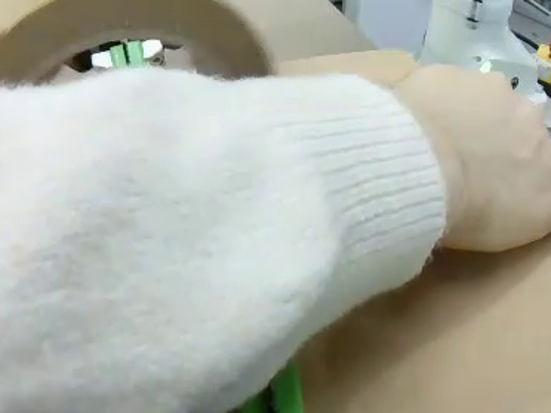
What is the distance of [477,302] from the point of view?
19.0cm

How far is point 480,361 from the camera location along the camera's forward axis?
0.560ft

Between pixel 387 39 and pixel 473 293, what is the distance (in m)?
1.88

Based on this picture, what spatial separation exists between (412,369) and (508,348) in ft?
0.12

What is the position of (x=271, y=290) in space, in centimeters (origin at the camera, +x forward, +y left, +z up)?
(9.8, 0.1, -1.6)

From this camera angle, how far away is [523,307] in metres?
0.19

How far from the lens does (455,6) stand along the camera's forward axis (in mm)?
634

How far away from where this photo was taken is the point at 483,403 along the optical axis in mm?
158

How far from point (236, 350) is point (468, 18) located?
0.66m

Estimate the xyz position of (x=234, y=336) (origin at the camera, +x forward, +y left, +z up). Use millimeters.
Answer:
(93, 7, -23)

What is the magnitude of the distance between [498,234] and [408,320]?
0.151 ft

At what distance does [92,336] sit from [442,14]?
2.253 ft

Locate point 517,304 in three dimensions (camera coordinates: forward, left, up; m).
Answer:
(0.188, -0.093, -0.036)

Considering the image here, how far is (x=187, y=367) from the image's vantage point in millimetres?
89

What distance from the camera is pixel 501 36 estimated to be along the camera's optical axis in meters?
0.66

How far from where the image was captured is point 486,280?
0.648 feet

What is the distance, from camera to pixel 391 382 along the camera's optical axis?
0.17 m
